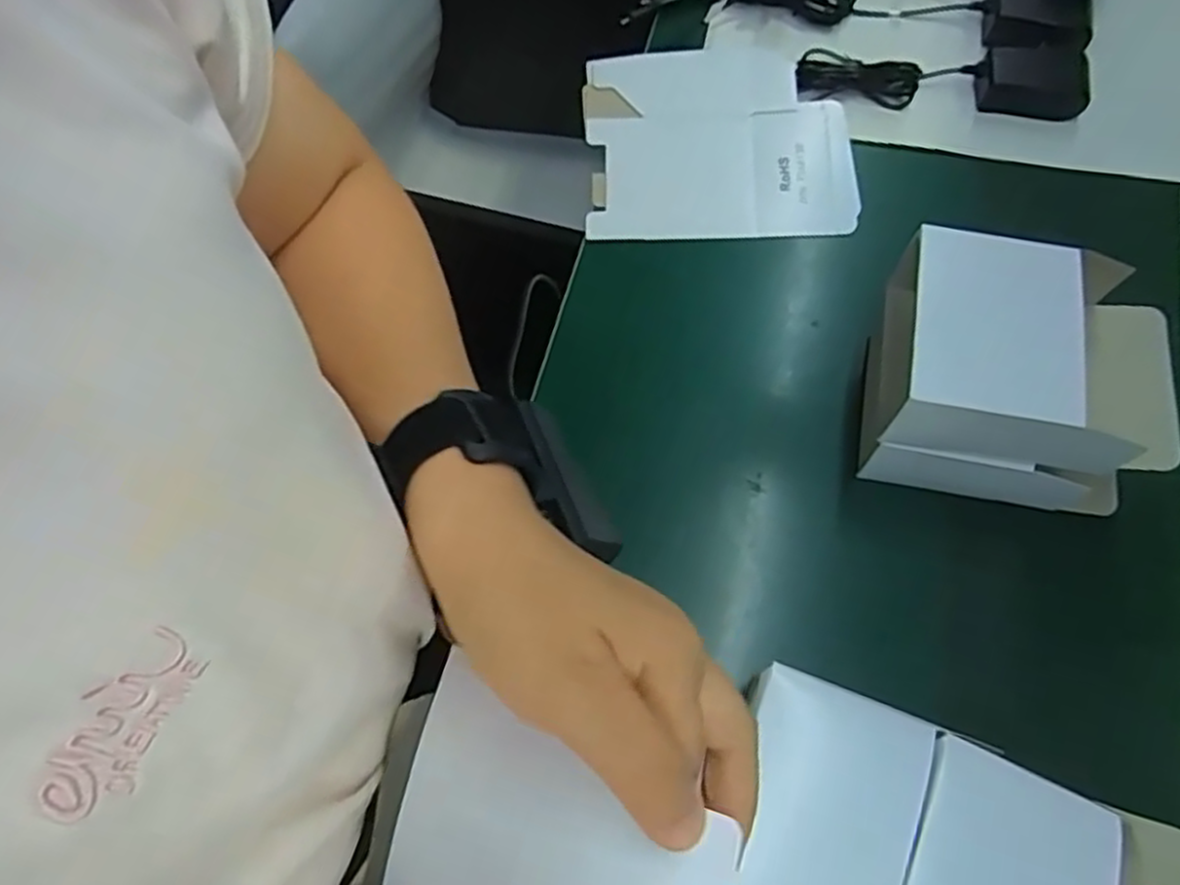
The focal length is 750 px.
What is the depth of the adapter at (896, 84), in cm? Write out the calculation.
Opposite edges: (795, 66), (1089, 88)
Actual span: about 21.8 cm
Span in the image = sqrt((1089 - 795)^2 + (88 - 66)^2) = 295 px
Distance from the camera = focal length * actual span / span in the image = 750 * 21.8 / 295 = 55.4 cm
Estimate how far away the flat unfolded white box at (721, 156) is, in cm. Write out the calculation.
Opposite edges: (588, 143), (851, 143)
Actual span: about 19.3 cm
Span in the image = 851 - 588 = 263 px
Distance from the camera = focal length * actual span / span in the image = 750 * 19.3 / 263 = 55.0 cm
